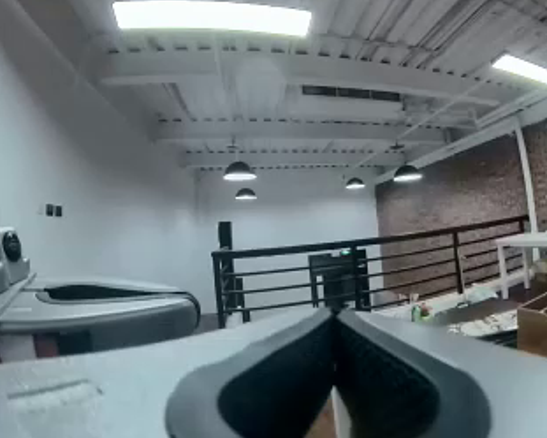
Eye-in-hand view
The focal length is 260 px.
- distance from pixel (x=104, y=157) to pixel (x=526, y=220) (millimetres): 5566
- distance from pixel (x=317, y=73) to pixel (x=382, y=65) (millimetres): 786
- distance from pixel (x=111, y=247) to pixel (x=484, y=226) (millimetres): 4547
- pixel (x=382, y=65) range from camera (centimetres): 246
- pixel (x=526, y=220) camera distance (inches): 110
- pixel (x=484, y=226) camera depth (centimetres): 278
